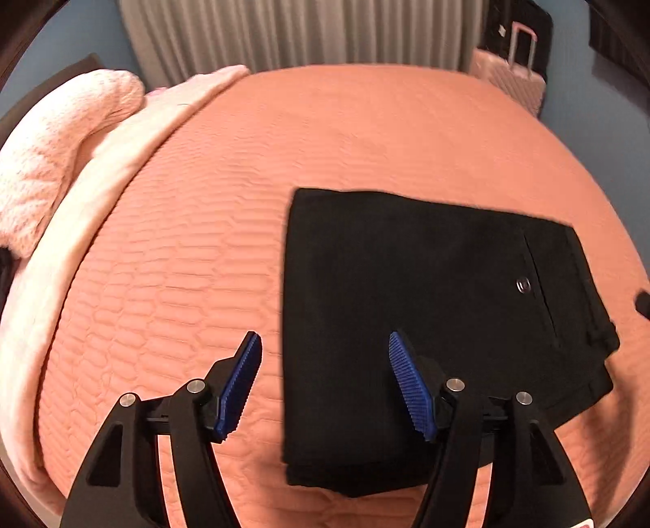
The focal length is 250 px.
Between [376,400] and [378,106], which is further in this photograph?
[378,106]

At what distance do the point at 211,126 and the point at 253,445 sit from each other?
1.844ft

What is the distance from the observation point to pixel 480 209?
0.24m

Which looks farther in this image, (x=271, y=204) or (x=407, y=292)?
(x=271, y=204)

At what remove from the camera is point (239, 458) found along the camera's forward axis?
0.13m

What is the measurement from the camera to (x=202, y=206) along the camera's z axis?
0.28 meters

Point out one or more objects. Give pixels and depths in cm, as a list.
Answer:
- coral quilt (325,134): 35.5 cm
- black pants (427,317): 17.6 cm

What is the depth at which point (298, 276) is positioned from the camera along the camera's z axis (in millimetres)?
202

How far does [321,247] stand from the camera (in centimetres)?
21.7

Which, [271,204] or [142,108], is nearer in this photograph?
[271,204]

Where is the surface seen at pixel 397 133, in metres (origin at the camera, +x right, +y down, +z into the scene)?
(0.112, -0.226, 0.351)

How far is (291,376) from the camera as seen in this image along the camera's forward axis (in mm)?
157

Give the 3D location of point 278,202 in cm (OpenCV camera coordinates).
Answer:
(-5.3, -7.7, 26.6)

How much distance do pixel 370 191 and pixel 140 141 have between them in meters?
0.54

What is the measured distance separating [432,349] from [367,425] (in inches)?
2.76

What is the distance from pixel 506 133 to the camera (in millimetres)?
385

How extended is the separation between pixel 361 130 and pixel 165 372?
1.363ft

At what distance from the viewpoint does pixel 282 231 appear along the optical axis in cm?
24.0
